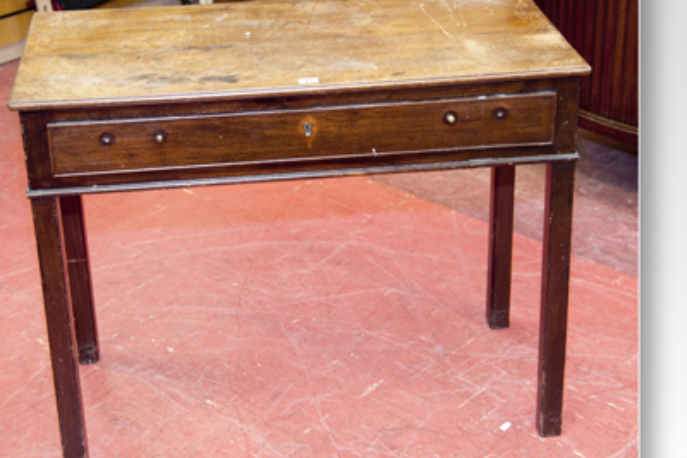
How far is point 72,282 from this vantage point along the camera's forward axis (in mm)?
2928

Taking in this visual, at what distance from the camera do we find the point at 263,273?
344cm

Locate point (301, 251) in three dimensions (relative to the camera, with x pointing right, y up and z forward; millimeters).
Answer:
(-134, -71, 3558)

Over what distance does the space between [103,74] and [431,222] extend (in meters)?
1.62

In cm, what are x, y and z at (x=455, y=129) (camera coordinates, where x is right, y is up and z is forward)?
(24, 21, 235)

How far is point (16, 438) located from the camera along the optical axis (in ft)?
9.11

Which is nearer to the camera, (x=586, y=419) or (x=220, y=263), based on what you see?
(x=586, y=419)

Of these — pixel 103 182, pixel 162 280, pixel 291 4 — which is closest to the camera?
pixel 103 182

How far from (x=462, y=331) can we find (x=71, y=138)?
1.35m

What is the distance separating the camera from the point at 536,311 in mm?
3247

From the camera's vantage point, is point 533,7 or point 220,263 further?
point 220,263

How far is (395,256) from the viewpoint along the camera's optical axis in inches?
139

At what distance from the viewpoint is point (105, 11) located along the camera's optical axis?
2734 millimetres

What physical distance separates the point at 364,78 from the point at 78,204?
91 cm

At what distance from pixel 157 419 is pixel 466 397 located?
80cm

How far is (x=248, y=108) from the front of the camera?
2.28 metres

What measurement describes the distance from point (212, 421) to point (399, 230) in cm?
111

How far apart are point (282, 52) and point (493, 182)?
0.83 meters

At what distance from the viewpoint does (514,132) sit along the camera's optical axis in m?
2.37

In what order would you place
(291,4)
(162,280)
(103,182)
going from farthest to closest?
(162,280) > (291,4) > (103,182)

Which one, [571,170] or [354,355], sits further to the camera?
[354,355]

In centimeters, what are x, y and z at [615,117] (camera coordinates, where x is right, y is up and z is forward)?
(93, 38, 385)

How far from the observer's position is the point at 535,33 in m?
2.51
